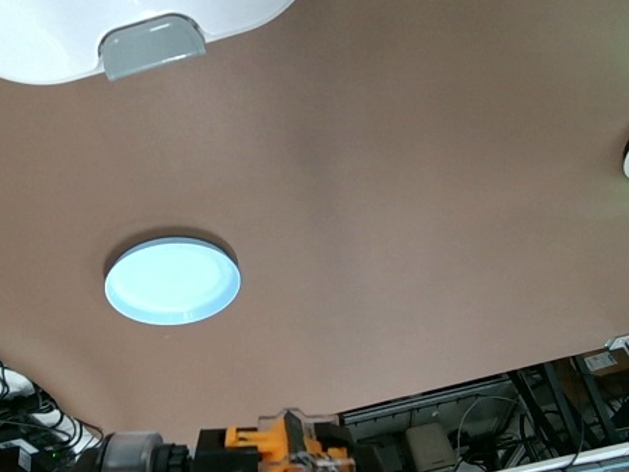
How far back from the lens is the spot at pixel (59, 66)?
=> From the lens, the spot at pixel (59, 66) is about 32.6 cm away.
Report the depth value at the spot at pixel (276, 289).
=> Relative to the camera, the spot at pixel (276, 289) sits at a depth of 80.7 cm.
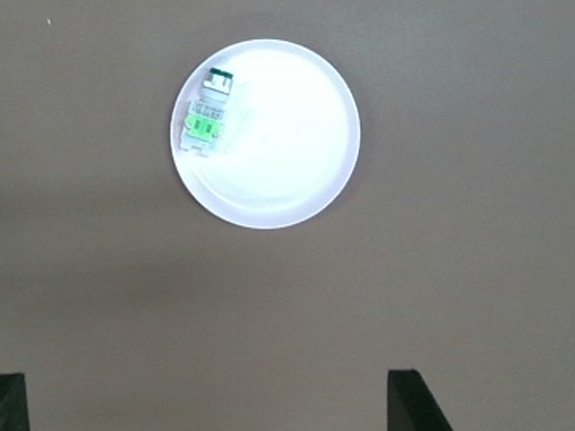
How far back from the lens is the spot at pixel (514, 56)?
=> From the lens, the spot at pixel (514, 56) is about 61.2 cm away.
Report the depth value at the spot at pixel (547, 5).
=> Relative to the camera, the spot at pixel (547, 5) sits at a depth of 60.5 cm.
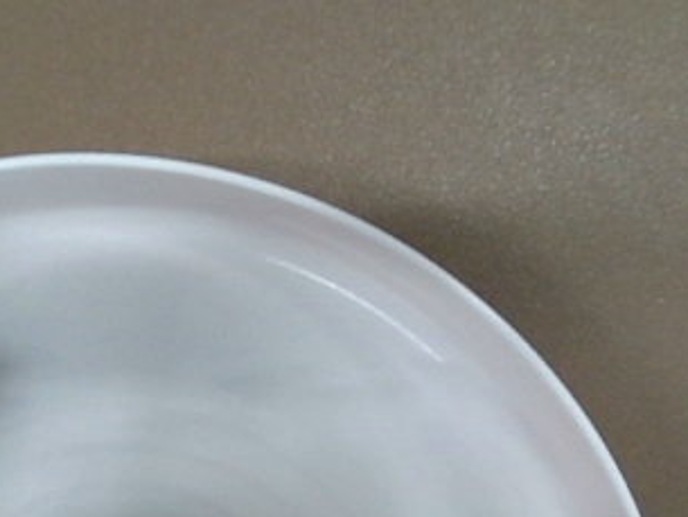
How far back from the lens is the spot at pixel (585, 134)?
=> From the lens, the spot at pixel (585, 134) is about 15.3 cm away.
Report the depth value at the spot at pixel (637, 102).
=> Relative to the camera, the spot at pixel (637, 102) sits at a depth of 15.3 cm.
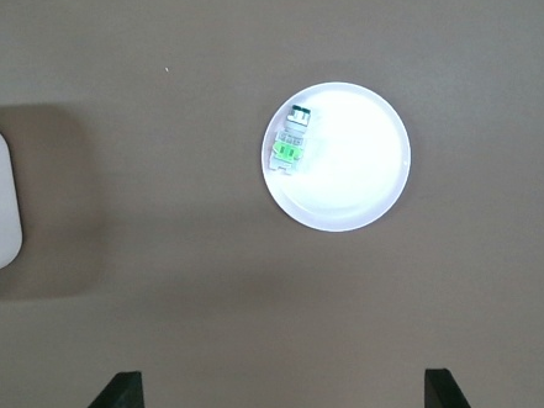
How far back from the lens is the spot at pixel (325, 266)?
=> From the lens, the spot at pixel (325, 266) is about 62.6 cm away.
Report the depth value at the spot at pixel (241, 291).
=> Relative to the camera, the spot at pixel (241, 291) sits at a depth of 64.3 cm.
